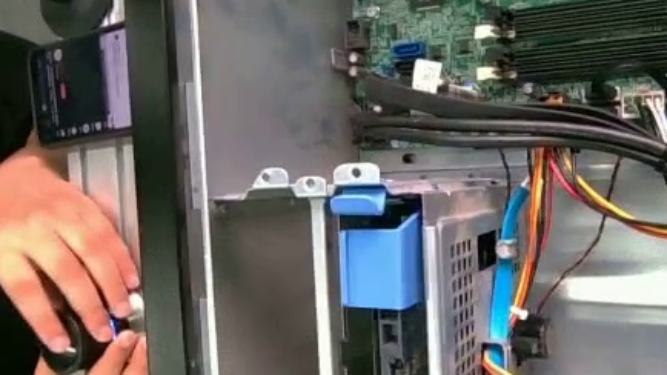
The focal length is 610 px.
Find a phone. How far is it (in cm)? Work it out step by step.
Pixel: (80, 74)
Edges: (75, 37), (85, 139)
Apparent size = √((85 - 75)² + (139 - 37)²) = 102 px
Actual size ≈ 7.8 cm
Depth = focal length · actual size / apparent size = 610 · 7.8 / 102 = 46.6 cm
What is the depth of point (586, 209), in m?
0.326
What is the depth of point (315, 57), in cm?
32.5
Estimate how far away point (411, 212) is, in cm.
20.9
